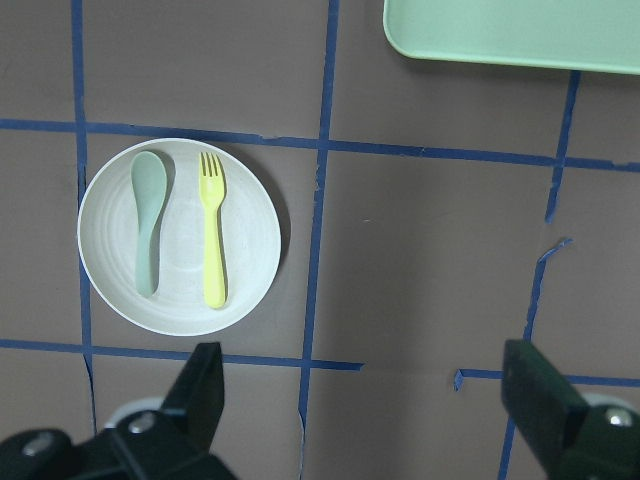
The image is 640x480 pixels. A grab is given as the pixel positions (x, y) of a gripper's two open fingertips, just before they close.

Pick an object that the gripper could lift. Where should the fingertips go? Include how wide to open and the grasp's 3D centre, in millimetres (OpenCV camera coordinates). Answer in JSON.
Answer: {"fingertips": [[126, 239], [172, 236]], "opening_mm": 48, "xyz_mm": [-183, 0, 479]}

